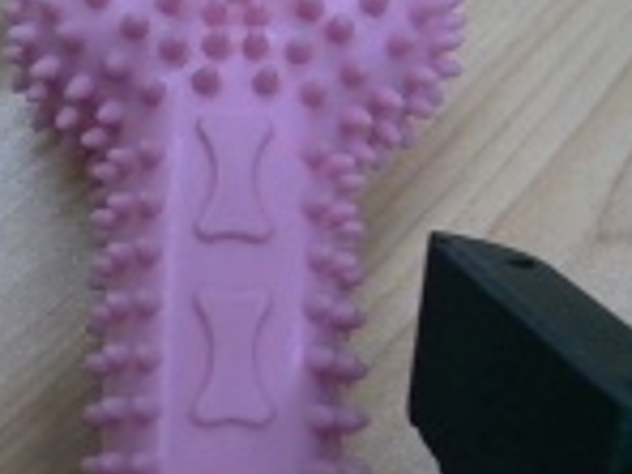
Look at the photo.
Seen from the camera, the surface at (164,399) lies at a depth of 3in.
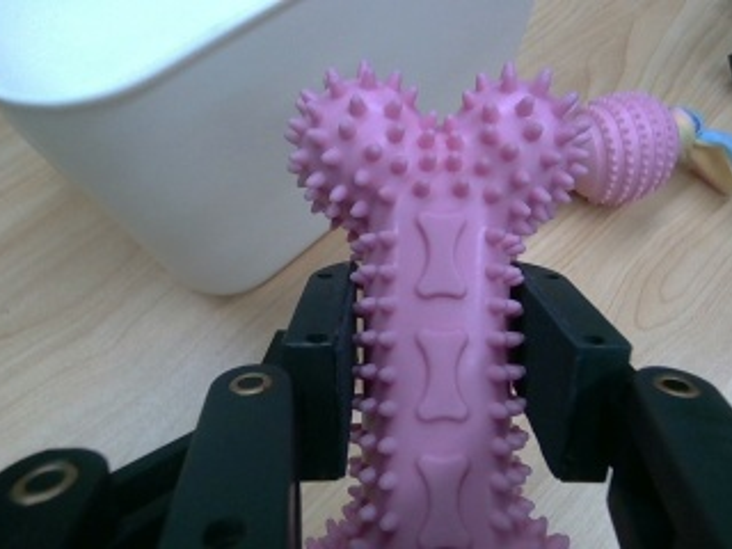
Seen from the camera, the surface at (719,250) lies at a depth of 10in.
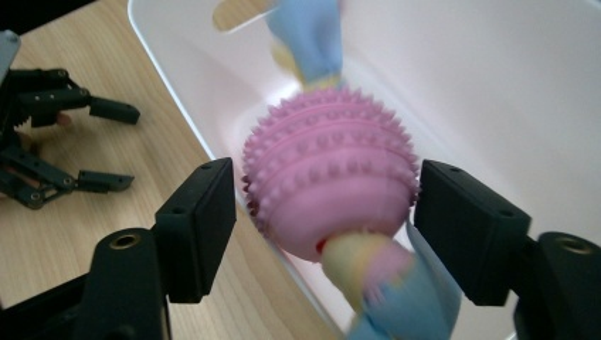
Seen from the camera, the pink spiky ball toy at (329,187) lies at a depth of 3in.
